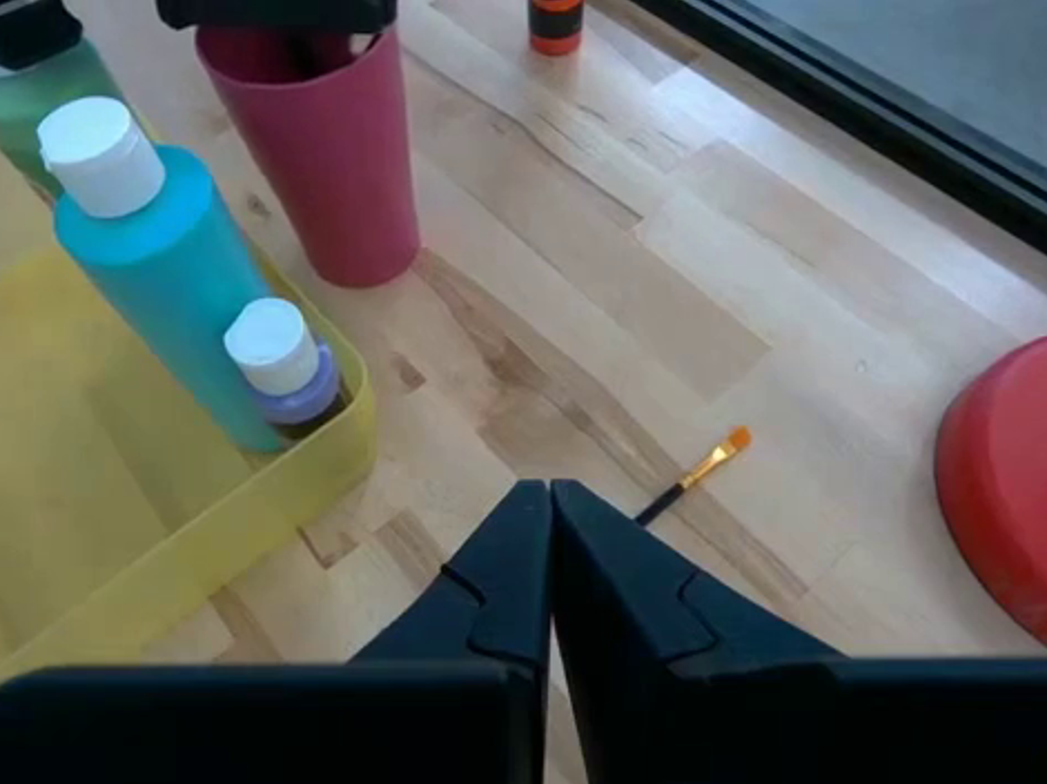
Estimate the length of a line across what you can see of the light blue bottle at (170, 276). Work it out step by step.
Physical size ≈ 4.7 cm
Endpoints: (123, 317), (233, 223)
Apparent size = √((233 − 123)² + (317 − 223)²) = 145 px
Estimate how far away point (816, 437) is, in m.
0.31
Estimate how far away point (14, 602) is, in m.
0.30
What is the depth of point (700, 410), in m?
0.32
